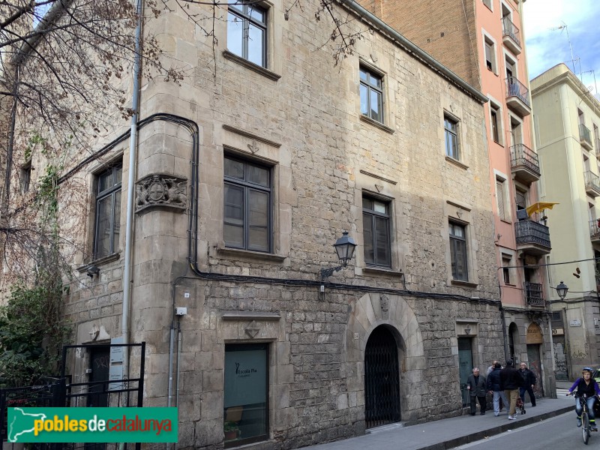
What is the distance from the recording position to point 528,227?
20328mm

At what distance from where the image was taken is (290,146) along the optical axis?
11148 millimetres

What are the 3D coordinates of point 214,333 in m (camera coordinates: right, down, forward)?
(-1.42, 1.81, 9.05)

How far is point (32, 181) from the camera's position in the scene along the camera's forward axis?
14.4 metres

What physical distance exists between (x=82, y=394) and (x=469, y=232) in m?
13.2

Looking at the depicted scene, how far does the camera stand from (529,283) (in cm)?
2052

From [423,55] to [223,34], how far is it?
7678 millimetres

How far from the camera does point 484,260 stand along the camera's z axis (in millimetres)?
17609

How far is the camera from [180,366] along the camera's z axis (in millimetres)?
8469

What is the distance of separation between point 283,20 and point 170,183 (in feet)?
15.7

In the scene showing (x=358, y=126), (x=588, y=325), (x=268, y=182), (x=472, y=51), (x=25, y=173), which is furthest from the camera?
(x=588, y=325)

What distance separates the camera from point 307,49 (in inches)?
471

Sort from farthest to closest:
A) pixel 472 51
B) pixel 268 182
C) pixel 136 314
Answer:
pixel 472 51 → pixel 268 182 → pixel 136 314

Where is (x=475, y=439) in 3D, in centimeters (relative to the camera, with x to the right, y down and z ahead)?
(388, 475, 1195)

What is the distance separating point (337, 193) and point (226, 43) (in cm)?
395

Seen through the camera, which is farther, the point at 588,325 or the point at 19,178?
the point at 588,325

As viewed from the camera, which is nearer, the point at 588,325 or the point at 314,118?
the point at 314,118

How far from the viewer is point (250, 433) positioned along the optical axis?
9.52m

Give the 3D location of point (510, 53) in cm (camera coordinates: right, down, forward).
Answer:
(891, -726, 2292)

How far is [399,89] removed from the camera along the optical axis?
1485 centimetres

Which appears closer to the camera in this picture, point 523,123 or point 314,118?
point 314,118

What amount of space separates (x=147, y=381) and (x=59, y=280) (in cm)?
448

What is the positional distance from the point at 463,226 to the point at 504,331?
4.04 m
